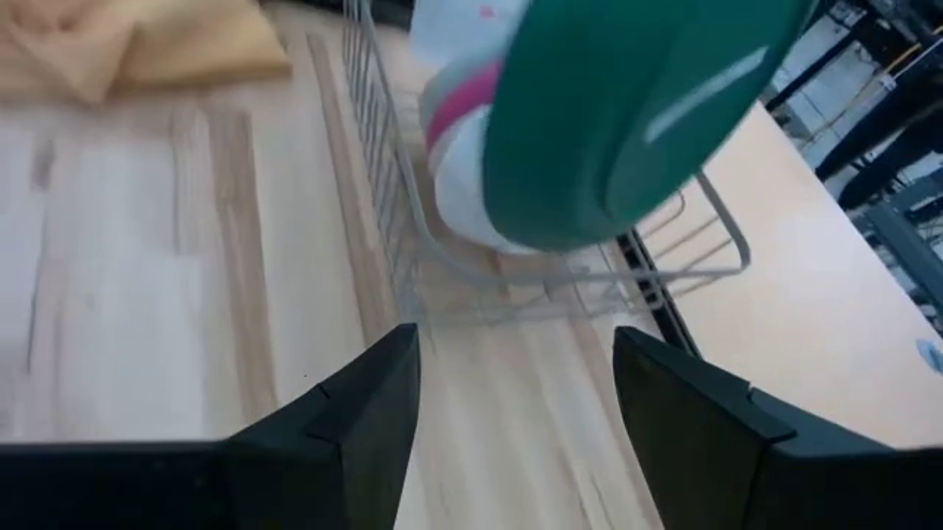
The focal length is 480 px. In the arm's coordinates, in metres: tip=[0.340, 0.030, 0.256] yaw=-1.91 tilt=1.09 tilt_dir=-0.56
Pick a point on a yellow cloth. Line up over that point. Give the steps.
Yellow cloth: pixel (86, 49)
Spot straight below the gripper: below the image
Offset right in the image ≈ -0.254 m
Offset up in the image ≈ 0.295 m
Image right, in the arm's axes = (cos(yaw), sin(yaw)) = (cos(-1.91), sin(-1.91)) = (-0.333, -0.943)
Image up, in the arm's axes = (-sin(yaw), cos(yaw)) = (0.943, -0.333)
Move = offset right × image right + offset up × image up = -0.254 × (-0.333, -0.943) + 0.295 × (0.943, -0.333) = (0.363, 0.141) m
Goal = tip + move = (0.340, 0.030) + (0.363, 0.141) = (0.703, 0.171) m
Length of the move = √(0.363² + 0.141²) = 0.389 m
Lined up already (within 0.02 m)? 0.389 ≥ 0.02, so no
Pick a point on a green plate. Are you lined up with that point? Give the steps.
Green plate: pixel (637, 75)
Spot straight below the gripper: below the image
Offset right in the image ≈ 0.049 m
Offset up in the image ≈ 0.125 m
Image right, in the arm's axes = (cos(yaw), sin(yaw)) = (cos(-1.91), sin(-1.91)) = (-0.333, -0.943)
Image up, in the arm's axes = (-sin(yaw), cos(yaw)) = (0.943, -0.333)
Move = offset right × image right + offset up × image up = 0.049 × (-0.333, -0.943) + 0.125 × (0.943, -0.333) = (0.102, -0.088) m
Goal = tip + move = (0.340, 0.030) + (0.102, -0.088) = (0.442, -0.058) m
Length of the move = √(0.102² + (-0.088)²) = 0.135 m
Lined up (within 0.02 m)? 0.135 ≥ 0.02, so no
